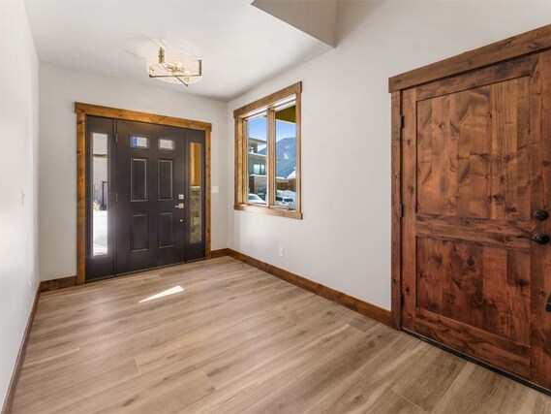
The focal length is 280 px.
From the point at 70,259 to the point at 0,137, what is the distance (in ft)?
8.57

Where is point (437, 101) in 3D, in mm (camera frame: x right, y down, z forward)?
(1265, -823, 2117)

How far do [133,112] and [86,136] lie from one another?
2.18ft

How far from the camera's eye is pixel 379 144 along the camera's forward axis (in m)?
2.52

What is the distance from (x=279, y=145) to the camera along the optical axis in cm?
398

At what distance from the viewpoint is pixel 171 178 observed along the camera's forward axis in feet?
14.5

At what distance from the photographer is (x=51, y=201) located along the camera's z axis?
351 centimetres

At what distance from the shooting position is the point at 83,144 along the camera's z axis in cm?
369

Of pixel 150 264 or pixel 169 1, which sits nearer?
pixel 169 1

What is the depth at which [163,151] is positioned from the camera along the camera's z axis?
4318mm

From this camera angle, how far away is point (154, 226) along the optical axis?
14.1ft

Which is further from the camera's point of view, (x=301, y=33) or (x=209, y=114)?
(x=209, y=114)

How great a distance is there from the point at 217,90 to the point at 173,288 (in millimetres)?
2950

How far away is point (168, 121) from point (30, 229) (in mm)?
2281

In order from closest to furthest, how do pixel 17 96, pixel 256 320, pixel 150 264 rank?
pixel 17 96
pixel 256 320
pixel 150 264

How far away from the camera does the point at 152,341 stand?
2.32m

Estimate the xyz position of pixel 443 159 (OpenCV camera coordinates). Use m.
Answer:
(1.30, -0.37, 2.09)

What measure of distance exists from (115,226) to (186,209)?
1012 mm

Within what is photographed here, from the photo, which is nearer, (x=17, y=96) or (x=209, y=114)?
(x=17, y=96)

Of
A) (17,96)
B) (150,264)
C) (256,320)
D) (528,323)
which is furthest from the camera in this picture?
(150,264)

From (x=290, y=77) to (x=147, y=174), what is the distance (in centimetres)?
247

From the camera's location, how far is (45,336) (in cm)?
242

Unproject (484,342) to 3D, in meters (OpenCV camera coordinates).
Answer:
(1.48, 0.96, 1.90)
